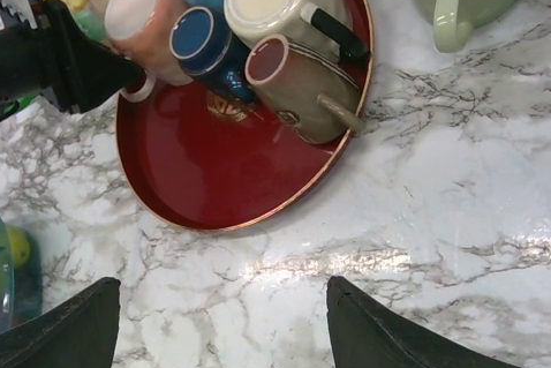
(1) Estimate the brown mug at x=297, y=82's real width, not how big it looks in the image.
Options: 2 inches | 4 inches | 9 inches
Solution: 2 inches
(2) Need the brown mug at x=297, y=82's length.
Options: 7 inches | 4 inches | 13 inches
Solution: 4 inches
(3) Determine whether the red tray or the dark blue mug at x=210, y=53 is closer to the camera.
Options: the red tray | the dark blue mug
Solution: the dark blue mug
(4) Which of the brown mug at x=297, y=82 and the pink mug at x=146, y=7 is at the greater distance from the camera?
Options: the brown mug | the pink mug
Solution: the pink mug
